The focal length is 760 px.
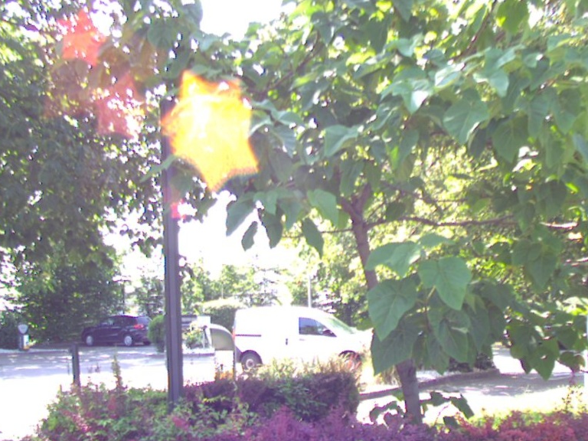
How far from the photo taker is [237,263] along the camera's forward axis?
43.6 m

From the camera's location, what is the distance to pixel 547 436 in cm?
750

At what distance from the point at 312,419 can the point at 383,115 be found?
467cm

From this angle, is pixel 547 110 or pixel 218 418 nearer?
pixel 547 110

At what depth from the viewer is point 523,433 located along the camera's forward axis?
797 cm

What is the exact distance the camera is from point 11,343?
34.6 m

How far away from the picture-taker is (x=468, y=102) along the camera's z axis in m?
3.45

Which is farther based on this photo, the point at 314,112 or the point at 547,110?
the point at 314,112

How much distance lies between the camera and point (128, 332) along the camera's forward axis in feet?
122

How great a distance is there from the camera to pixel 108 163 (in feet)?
22.0

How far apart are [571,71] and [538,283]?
402 centimetres

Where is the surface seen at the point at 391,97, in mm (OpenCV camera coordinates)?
(454, -556, 3754)

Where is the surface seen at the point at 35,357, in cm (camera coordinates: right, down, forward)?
(-1185, 605, 3375)

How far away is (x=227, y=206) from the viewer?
11.8 ft

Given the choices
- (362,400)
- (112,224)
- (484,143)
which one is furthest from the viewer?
(112,224)

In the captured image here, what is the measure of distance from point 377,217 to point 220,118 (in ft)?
6.90

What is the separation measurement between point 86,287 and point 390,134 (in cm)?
3803

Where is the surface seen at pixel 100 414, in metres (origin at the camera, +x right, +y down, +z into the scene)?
(-3.59, 3.49, 13.66)

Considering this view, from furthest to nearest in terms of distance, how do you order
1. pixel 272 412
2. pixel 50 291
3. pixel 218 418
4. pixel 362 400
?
1. pixel 50 291
2. pixel 362 400
3. pixel 272 412
4. pixel 218 418

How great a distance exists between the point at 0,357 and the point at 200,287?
12.9m

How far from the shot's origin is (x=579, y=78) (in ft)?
11.6

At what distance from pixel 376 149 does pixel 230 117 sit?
753 millimetres

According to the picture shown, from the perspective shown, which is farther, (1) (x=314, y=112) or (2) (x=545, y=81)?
(1) (x=314, y=112)
